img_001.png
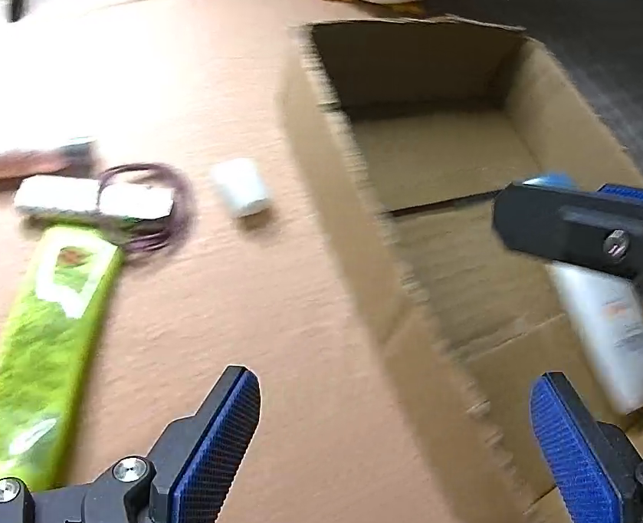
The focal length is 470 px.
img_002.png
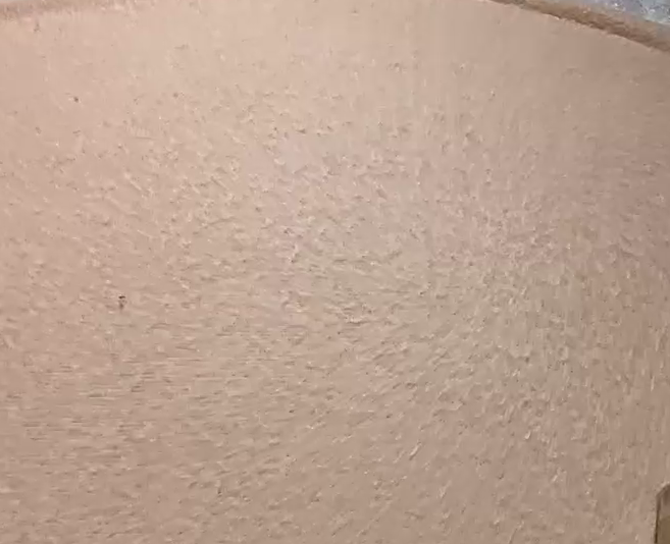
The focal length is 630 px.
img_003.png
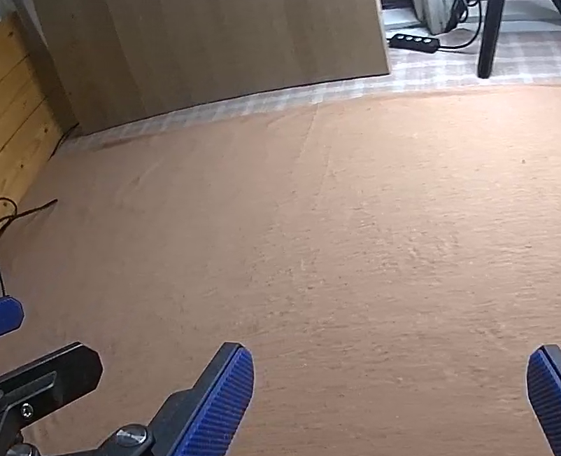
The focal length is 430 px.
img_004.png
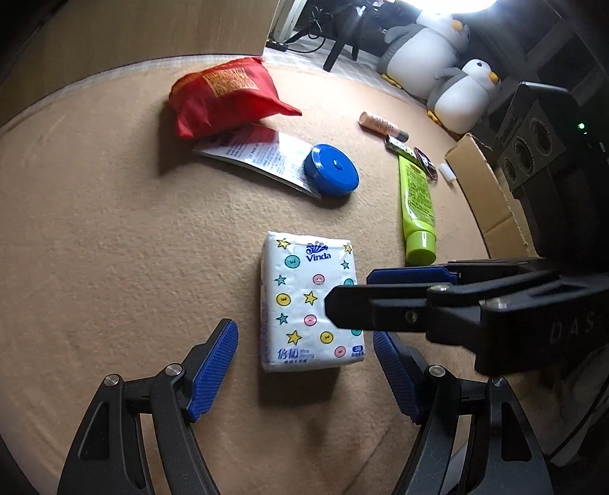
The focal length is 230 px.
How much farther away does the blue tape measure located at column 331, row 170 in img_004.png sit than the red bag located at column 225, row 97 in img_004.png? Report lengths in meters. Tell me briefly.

Around 0.042 m deeper.

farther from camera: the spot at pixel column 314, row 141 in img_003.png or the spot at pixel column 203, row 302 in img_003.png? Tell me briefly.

The spot at pixel column 314, row 141 in img_003.png is deeper.

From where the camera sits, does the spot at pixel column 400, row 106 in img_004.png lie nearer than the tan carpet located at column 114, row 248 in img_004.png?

No

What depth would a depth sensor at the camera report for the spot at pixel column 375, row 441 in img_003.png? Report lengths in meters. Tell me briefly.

The camera is 0.231 m from the spot at pixel column 375, row 441 in img_003.png.

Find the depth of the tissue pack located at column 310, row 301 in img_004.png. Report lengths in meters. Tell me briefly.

Roughly 0.119 m.

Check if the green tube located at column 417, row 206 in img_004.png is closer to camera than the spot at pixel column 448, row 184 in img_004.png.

Yes

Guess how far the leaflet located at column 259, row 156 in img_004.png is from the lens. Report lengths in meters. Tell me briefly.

About 0.167 m.

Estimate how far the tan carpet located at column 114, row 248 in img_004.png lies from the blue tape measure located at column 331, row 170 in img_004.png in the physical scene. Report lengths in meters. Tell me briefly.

Just about 0.168 m.

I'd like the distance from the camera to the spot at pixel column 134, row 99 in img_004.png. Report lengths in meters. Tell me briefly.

Its depth is about 0.154 m.

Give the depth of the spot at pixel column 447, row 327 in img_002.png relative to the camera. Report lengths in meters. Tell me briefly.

0.143 m, roughly.

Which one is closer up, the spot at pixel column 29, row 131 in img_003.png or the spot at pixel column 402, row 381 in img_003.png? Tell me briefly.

Going with the spot at pixel column 402, row 381 in img_003.png.

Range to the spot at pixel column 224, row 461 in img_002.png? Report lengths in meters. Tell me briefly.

Close to 0.129 m.

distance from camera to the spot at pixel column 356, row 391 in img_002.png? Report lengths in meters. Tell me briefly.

Maybe 0.136 m.

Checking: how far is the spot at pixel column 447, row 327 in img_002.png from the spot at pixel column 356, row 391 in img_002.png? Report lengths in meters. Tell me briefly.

I get 0.026 m.

